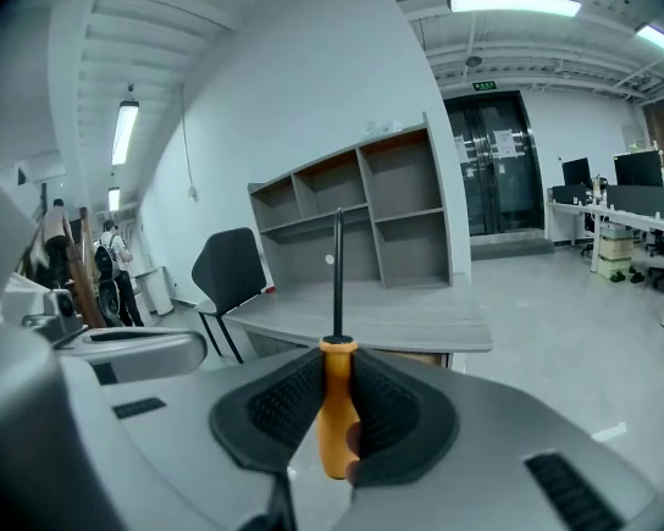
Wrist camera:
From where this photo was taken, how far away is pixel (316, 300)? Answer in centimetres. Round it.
78 cm

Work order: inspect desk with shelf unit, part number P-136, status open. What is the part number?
P-136

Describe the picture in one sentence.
A gripper holds a tool upright in an office-like room with a grey desk and shelves, a dark chair, glass doors, and people in the background at left.

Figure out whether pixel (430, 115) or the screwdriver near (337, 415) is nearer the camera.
The screwdriver near (337, 415)

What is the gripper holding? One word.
Screwdriver

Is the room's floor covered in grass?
No, it isn't.

